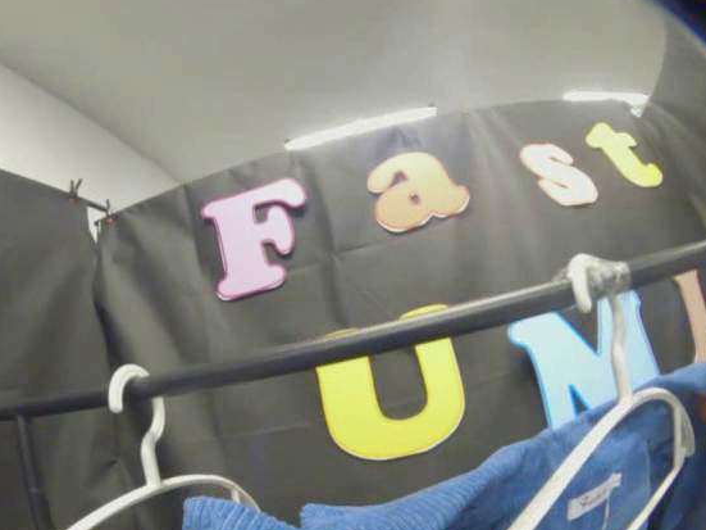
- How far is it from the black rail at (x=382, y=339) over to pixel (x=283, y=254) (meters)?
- 0.806 meters
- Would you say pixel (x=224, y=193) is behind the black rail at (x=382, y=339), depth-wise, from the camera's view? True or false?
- true
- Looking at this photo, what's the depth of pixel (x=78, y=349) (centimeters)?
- 83.2 centimeters
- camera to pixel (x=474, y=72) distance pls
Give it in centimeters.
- 241.2 centimeters
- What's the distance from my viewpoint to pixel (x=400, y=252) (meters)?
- 0.966 meters
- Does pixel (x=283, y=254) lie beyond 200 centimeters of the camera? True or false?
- false
